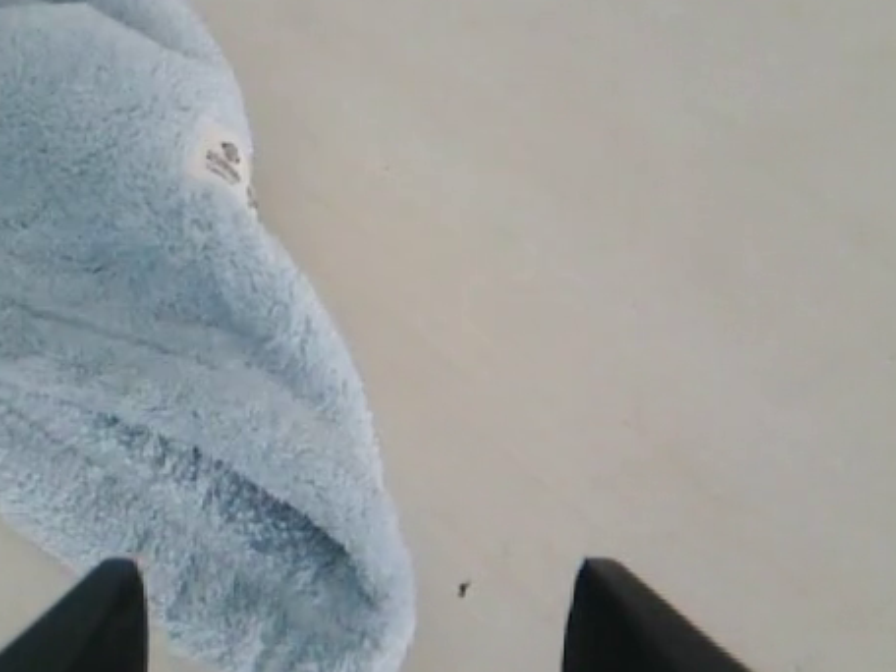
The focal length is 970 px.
In the picture, is moving to the towel seen at (6, 244) from the centre a move away from or towards the right edge? Answer: Away from.
To set a cup down as far from the towel seen at (6, 244) as possible, which side of the image should it go on, right or left? Answer: Right.
